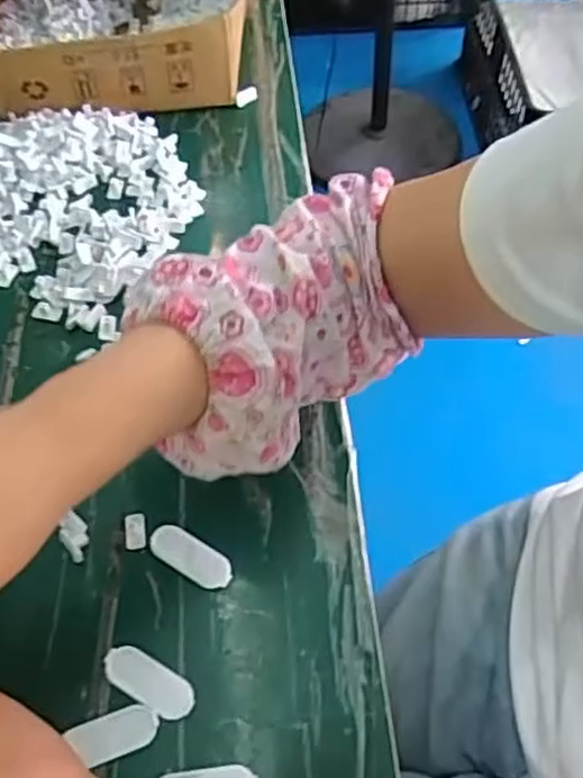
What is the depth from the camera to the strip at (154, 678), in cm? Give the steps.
Opposite edges: (106, 655), (191, 711)
Actual span across the view: about 5.2 cm
Span in the image = sqrt((191 - 106)^2 + (711 - 655)^2) = 102 px
Focal length: about 730 px
Depth = focal length * actual span / span in the image = 730 * 5.2 / 102 = 37.2 cm
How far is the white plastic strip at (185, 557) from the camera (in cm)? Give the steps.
Opposite edges: (152, 532), (229, 583)
Actual span across the view: about 5.2 cm
Span in the image = sqrt((229 - 152)^2 + (583 - 532)^2) = 92 px
Depth = focal length * actual span / span in the image = 730 * 5.2 / 92 = 41.3 cm
